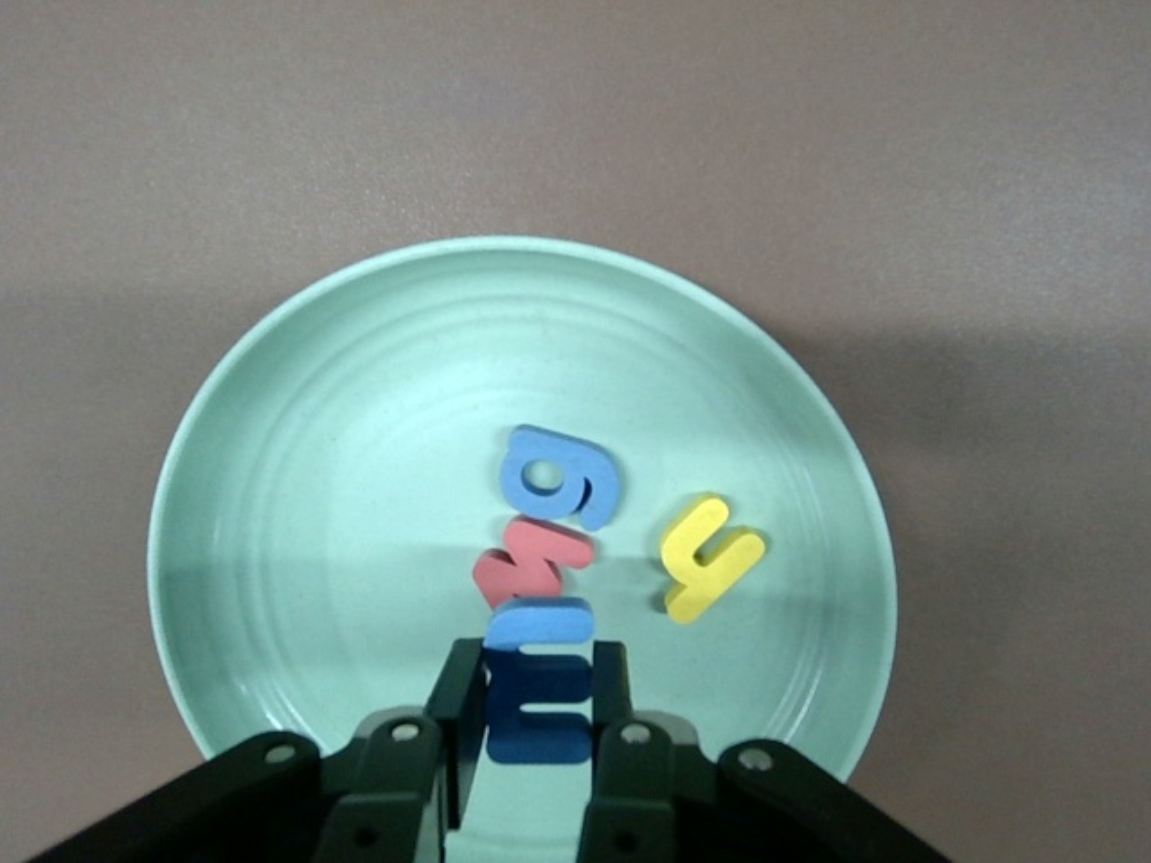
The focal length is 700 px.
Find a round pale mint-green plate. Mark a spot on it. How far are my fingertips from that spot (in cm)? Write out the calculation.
Where the fingertips would meet: pixel (537, 702), depth ≈ 16.4 cm
Round pale mint-green plate: pixel (330, 507), depth ≈ 20.6 cm
Ahead = object depth − fingertip depth = 20.6 − 16.4 = 4.2 cm
Right of the fingertips ≈ -6.4 cm
Down from the fingertips ≈ -4.2 cm
Straight-line distance = √(ahead² + right² + down²) = √(4.2² + (-6.4)² + (-4.2)²) = 8.7 cm
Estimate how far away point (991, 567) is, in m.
0.200
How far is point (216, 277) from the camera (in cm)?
19.8
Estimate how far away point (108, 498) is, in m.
0.214
